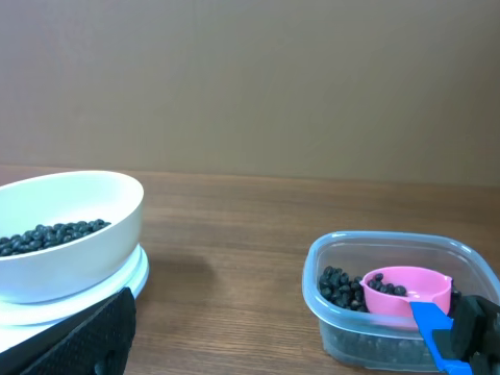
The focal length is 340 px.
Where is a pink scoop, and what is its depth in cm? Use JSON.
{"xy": [426, 284], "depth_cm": 31.2}
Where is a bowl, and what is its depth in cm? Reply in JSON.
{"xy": [38, 276], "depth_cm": 26.1}
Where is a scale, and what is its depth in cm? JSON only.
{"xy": [5, 322], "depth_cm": 27.8}
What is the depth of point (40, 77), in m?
0.596
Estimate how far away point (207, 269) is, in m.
0.395
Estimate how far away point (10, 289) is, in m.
0.261
